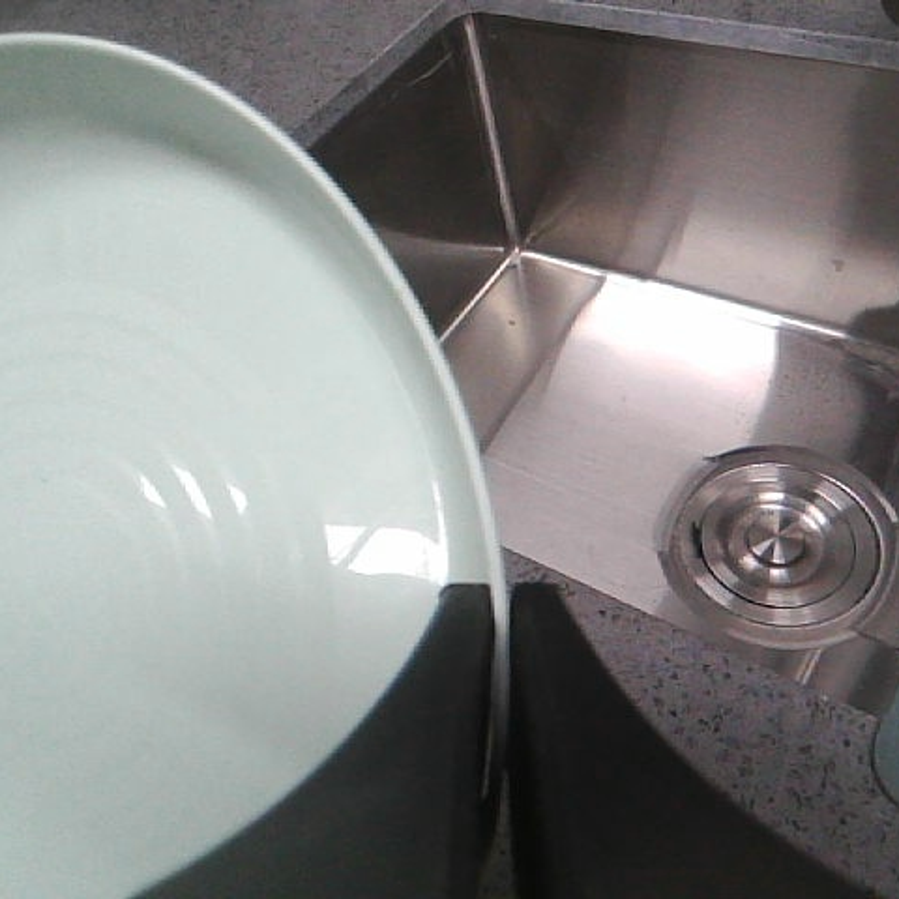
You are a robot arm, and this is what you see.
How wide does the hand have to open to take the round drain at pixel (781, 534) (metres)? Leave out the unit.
0.117
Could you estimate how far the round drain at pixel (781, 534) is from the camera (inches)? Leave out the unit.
21.6
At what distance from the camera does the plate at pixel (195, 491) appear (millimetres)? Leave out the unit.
159
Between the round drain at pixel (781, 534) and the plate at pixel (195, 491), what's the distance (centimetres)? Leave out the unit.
44.9
